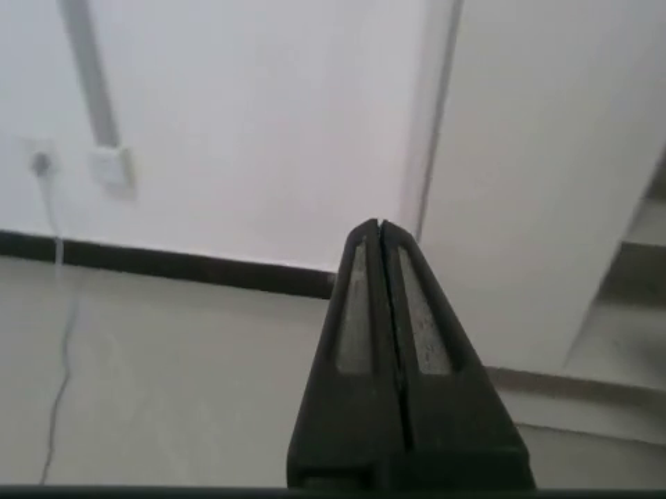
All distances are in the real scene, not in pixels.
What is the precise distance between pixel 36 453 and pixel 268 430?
0.368m

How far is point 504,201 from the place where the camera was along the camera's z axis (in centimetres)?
55.5

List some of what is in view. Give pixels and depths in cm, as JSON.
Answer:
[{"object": "floor", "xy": [108, 388], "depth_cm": 82.0}]

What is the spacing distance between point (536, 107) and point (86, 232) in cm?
94.9

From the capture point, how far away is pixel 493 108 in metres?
0.498

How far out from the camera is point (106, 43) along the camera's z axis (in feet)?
2.676

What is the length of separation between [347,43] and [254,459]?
0.701m

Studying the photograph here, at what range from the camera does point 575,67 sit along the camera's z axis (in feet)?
1.533

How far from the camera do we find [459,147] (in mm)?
525

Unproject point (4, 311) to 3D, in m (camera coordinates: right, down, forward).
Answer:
(-0.694, 0.131, 0.959)

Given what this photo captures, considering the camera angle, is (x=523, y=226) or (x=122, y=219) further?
(x=122, y=219)

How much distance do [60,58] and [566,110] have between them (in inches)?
33.79

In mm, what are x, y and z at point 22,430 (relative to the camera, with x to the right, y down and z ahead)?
(-518, 303, 753)

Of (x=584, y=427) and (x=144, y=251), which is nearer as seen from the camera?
(x=584, y=427)

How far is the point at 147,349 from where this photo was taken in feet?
2.918

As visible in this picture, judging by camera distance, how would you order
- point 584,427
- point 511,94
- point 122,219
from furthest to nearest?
1. point 122,219
2. point 584,427
3. point 511,94

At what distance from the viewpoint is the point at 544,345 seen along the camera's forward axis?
67.3cm

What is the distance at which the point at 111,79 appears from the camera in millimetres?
845
